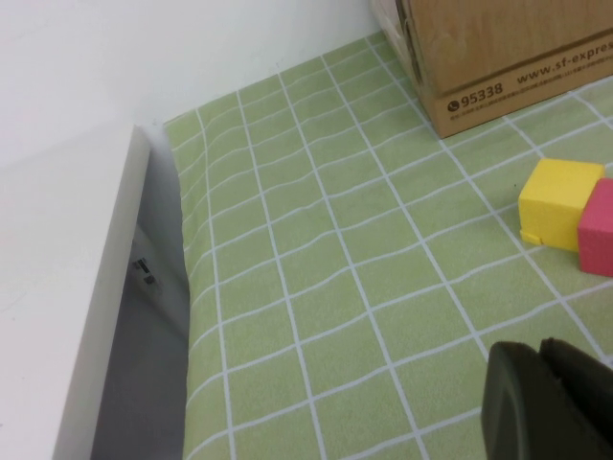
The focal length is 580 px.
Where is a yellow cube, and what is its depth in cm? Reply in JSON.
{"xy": [556, 192], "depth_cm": 32.1}
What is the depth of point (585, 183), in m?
0.317
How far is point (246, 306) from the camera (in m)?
0.397
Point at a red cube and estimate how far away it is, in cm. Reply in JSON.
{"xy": [595, 229], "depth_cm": 29.4}
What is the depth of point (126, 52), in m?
0.594
